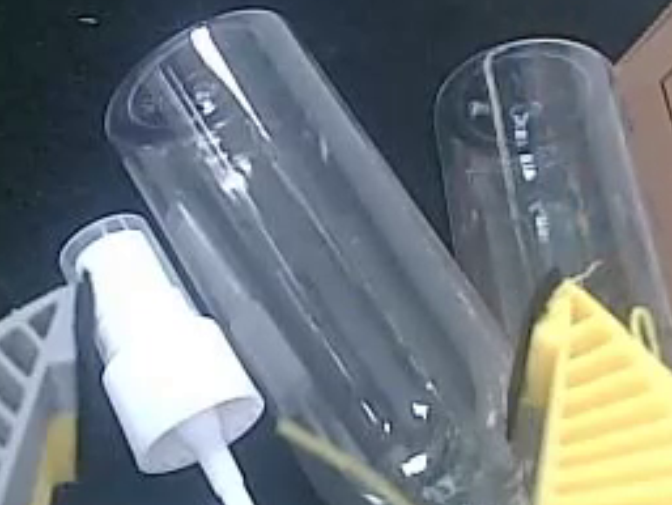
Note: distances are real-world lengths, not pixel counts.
Prompt: distance the spot at pixel (325, 312) and the spot at pixel (464, 3)
No need to be exact.
Response: 141 mm

Prompt: Determine whether the spot at pixel (615, 349) or the spot at pixel (1, 147) is closer to the camera.
Response: the spot at pixel (615, 349)

Prompt: What's the straight distance from the spot at pixel (427, 147) over to the spot at pixel (615, 349)? No need to be exact.
Response: 161 mm

Prompt: Tell me the distance between the camera and the spot at pixel (325, 435). No need to be exact.
Response: 199 mm

Prompt: What's the depth of the spot at pixel (14, 74) in this frame? No need to be exact.
Response: 231 mm

Prompt: how far apart the spot at pixel (14, 74) and the spot at pixel (1, 147)
No need to be exact.
Response: 19 mm

